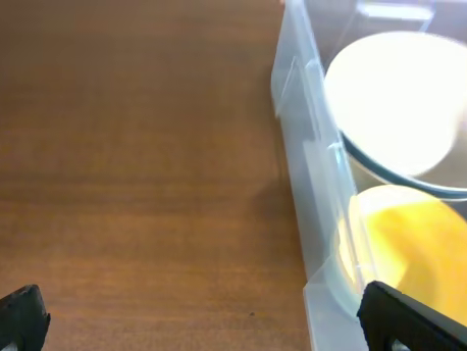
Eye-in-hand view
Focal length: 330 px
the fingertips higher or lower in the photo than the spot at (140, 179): lower
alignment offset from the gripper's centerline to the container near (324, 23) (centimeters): 14 right; 7 up
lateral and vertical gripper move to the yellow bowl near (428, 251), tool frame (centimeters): 19 right; 10 down
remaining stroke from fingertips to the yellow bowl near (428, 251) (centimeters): 16
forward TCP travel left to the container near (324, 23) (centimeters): 36
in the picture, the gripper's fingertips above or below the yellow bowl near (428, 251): below
